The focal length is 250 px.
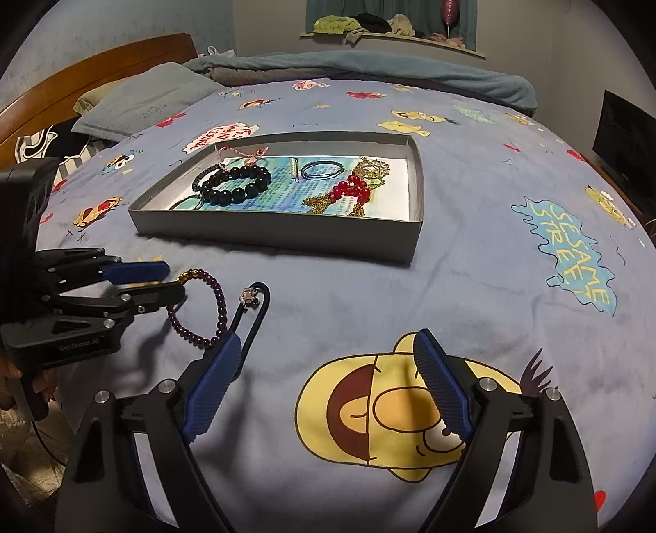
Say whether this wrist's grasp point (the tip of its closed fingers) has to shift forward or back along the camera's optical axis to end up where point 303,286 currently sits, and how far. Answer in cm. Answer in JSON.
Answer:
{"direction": "forward", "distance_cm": 3.5}

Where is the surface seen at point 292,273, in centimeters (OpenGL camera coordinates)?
(-2.2, -0.3, -17.1)

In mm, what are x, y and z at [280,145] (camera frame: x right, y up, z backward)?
(-61, 171, -316)

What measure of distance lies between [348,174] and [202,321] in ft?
0.699

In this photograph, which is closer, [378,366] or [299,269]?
[378,366]

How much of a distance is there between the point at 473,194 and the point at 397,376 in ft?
0.704

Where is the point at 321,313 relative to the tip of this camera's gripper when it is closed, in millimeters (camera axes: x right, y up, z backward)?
(-3, 10, -22)

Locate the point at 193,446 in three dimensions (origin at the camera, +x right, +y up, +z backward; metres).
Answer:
(-0.079, -0.106, -0.108)

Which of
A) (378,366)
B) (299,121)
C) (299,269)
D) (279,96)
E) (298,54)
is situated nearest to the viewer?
(378,366)

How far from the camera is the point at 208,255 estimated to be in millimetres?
195

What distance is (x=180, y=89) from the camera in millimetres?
777

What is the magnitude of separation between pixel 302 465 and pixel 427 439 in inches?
2.64

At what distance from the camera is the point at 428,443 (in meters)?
0.099

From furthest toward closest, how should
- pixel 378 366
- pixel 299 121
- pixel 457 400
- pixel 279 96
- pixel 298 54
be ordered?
1. pixel 298 54
2. pixel 279 96
3. pixel 299 121
4. pixel 378 366
5. pixel 457 400

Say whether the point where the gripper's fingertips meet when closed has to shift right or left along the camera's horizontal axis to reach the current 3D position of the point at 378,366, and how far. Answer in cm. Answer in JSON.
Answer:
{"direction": "right", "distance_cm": 2.8}

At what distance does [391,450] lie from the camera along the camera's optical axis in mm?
102

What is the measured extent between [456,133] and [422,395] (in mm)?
467

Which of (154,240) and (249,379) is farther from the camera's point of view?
(154,240)

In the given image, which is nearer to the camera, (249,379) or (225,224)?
(249,379)

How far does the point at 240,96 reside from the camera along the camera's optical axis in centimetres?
74.5

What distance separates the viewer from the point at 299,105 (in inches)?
21.71

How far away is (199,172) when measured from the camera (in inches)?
12.47

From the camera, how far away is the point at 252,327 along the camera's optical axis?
0.149 m

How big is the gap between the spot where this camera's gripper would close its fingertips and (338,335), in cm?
1.5

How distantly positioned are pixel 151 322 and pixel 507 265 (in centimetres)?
29.0

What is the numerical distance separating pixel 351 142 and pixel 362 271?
0.673ft

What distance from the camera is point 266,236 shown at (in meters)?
0.183
